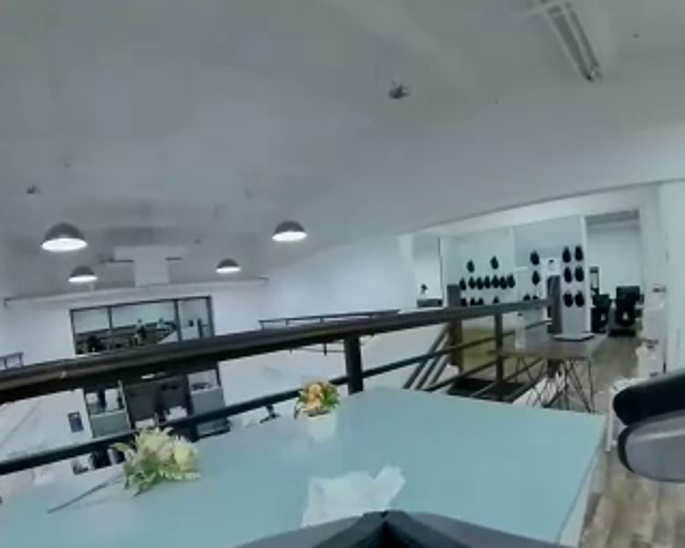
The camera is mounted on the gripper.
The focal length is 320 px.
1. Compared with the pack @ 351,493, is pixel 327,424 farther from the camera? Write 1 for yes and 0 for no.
1
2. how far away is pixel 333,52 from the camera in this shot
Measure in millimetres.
2908 millimetres or so.
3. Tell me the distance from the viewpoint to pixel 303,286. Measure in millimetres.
I'd say 5572 millimetres.
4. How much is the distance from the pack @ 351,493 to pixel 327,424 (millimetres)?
Somewhere around 323 millimetres.
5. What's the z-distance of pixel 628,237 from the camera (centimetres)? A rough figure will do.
It's 395 centimetres away.
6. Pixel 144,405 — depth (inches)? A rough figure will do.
About 226 inches from the camera.
